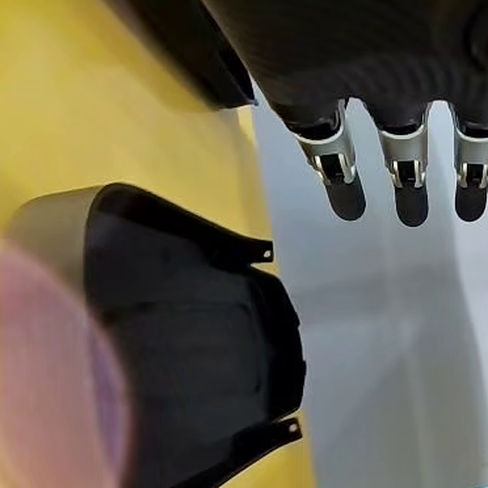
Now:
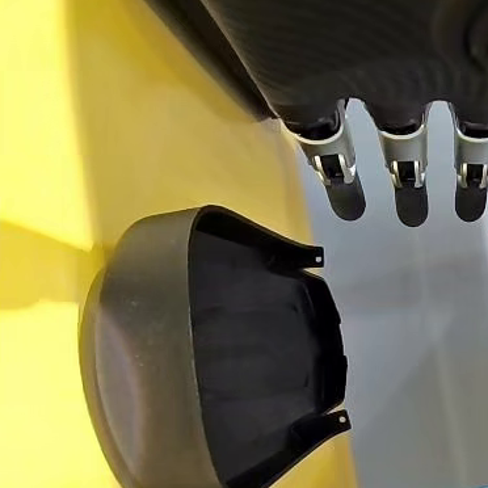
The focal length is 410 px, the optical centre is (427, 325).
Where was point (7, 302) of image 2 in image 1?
out of view
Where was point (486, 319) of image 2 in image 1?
[456, 324]
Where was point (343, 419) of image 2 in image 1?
[293, 427]
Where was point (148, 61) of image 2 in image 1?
[76, 35]
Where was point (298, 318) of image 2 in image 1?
[249, 318]
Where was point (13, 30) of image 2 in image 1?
out of view
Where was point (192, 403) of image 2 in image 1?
[86, 407]
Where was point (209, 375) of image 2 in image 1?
[129, 378]
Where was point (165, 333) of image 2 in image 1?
[56, 325]
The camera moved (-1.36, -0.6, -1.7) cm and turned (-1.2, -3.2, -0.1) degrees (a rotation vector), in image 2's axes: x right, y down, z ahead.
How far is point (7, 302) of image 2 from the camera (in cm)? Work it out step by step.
In image 1: out of view, so can't triangulate
Depth: about 13.7 cm
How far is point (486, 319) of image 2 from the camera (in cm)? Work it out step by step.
In image 1: (456, 324)
Lens distortion: small
Corrected for the turn = (456, 324) rotated by (1.2, 3.2, 0.1) degrees = (479, 315)
Parallax in x = 479 - 486 = -7 px, too small to triangulate
Depth: about 73.3 cm
